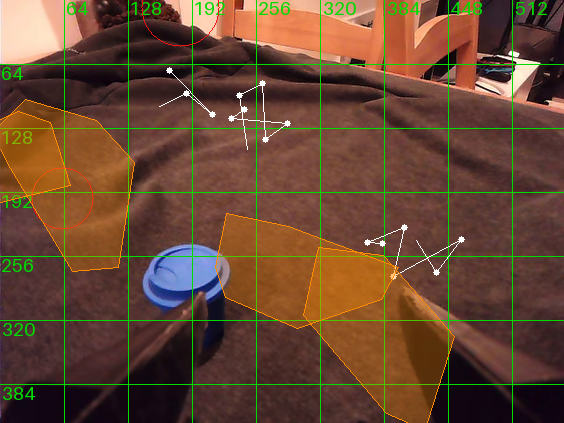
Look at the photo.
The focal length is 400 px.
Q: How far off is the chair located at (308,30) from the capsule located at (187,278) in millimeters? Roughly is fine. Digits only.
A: 517
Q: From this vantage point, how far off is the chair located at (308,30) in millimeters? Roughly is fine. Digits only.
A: 584
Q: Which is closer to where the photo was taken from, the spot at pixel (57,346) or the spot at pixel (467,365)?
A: spot at pixel (467,365)
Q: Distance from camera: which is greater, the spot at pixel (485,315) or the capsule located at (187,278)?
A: spot at pixel (485,315)
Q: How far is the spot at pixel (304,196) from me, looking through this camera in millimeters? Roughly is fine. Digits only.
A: 283
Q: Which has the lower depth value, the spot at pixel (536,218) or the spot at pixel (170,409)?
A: spot at pixel (170,409)
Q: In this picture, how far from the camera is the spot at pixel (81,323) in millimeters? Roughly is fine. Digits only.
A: 195
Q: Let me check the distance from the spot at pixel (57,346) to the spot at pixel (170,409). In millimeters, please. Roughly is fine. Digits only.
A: 110
